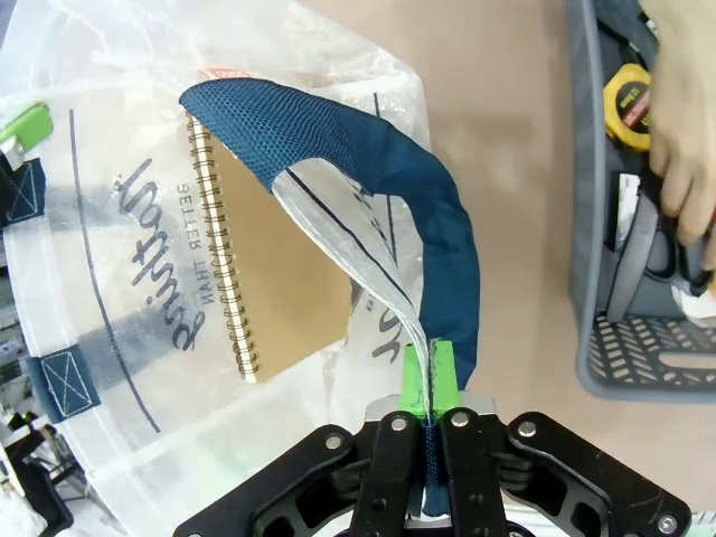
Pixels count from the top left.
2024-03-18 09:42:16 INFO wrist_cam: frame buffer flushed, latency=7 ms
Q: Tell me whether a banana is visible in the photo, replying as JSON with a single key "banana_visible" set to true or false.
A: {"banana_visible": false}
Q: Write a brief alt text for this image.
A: Gripper holding a clear, blue-trimmed bag with a notebook
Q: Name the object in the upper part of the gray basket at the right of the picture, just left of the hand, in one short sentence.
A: It is a yellow tape measure.
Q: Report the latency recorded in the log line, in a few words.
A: 7 ms
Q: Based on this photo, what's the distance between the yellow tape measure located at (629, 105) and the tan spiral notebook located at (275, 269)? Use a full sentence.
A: A straight line from the yellow tape measure located at (629, 105) to the tan spiral notebook located at (275, 269) would be 0.316 m long.
